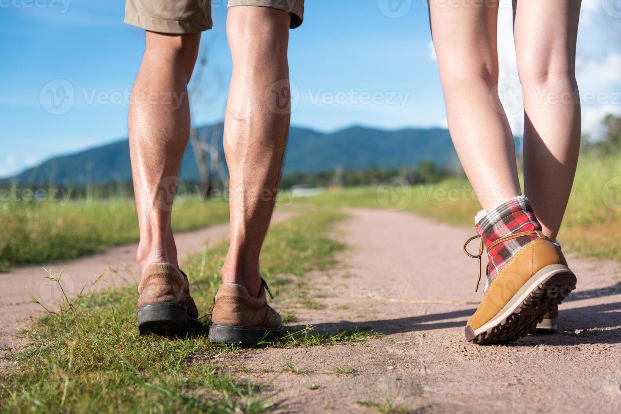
<question>Taking depth into account, what's the distance between the red plaid sock at x=506, y=226 and the brown shoe sole at x=527, y=306?
[A] 54 mm [B] 115 mm</question>
<answer>B</answer>
<question>Quick one: depth of the brown hiking shoe at x=516, y=273?
[A] 413 mm [B] 818 mm</question>
<answer>B</answer>
<question>What's the camera's distance to the brown shoe sole at x=527, y=306?
[A] 1732 mm [B] 806 mm</question>
<answer>B</answer>
